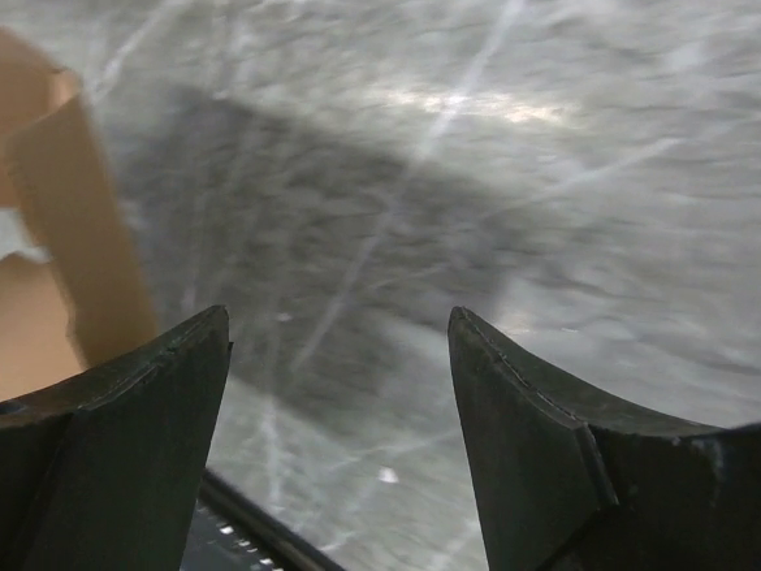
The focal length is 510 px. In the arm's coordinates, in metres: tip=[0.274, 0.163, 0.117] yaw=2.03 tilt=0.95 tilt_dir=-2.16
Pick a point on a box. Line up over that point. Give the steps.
Box: pixel (26, 324)
Going straight down, the gripper lands at: (477, 278)
Error right in the image ≈ -0.240 m
Error up in the image ≈ -0.036 m
Image right, in the arm's axes = (cos(yaw), sin(yaw)) = (cos(2.03), sin(2.03)) = (-0.443, 0.896)
Image up, in the arm's axes = (-sin(yaw), cos(yaw)) = (-0.896, -0.443)
Move = error right * image right + error up * image up = -0.240 * (-0.443, 0.896) + (-0.036) * (-0.896, -0.443) = (0.139, -0.199) m
Target = tip + move = (0.274, 0.163) + (0.139, -0.199) = (0.413, -0.036) m
Distance to move = sqrt(0.139^2 + (-0.199)^2) = 0.243 m
Lined up before the move (within 0.02 m)? 0.243 >= 0.02, so no
